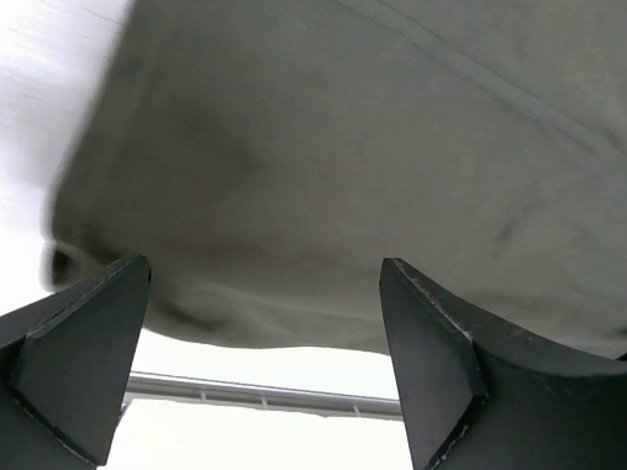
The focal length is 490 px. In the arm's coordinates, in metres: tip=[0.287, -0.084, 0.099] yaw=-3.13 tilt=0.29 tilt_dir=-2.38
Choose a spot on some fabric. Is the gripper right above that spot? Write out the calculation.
Fabric: at (342, 91)
Spot straight below the gripper: (226, 128)
Gap right in the picture ≈ 0.052 m
Gap up in the picture ≈ 0.012 m
Picture right, in the arm's axes = (cos(yaw), sin(yaw)) = (cos(-3.13), sin(-3.13)) = (-1.000, -0.012)
Picture up, in the arm's axes = (-sin(yaw), cos(yaw)) = (0.012, -1.000)
Move = gap right × picture right + gap up × picture up = 0.052 × (-1.000, -0.012) + 0.012 × (0.012, -1.000) = (-0.052, -0.013) m
Goal = tip + move = (0.287, -0.084) + (-0.052, -0.013) = (0.235, -0.097) m
Length of the move = √((-0.052)² + (-0.013)²) = 0.054 m
Lined up (within 0.02 m)? 0.054 ≥ 0.02, so no
